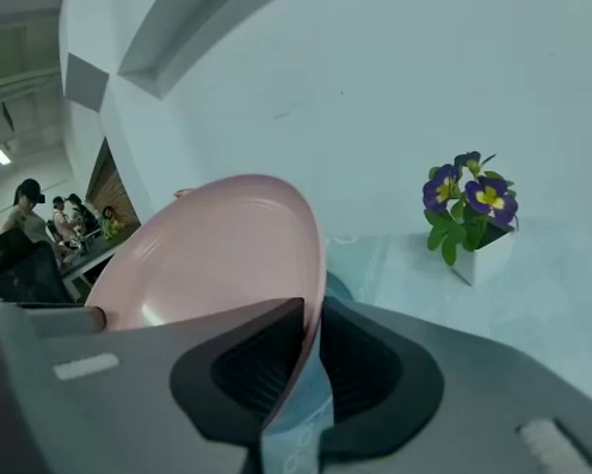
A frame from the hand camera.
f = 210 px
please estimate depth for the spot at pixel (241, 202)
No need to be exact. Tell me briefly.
Roughly 0.19m.
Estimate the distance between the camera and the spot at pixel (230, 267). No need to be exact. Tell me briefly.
About 0.17m.
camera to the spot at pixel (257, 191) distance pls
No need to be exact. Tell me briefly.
About 0.18m.
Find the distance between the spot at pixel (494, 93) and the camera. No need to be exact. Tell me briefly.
Estimated at 0.22m.
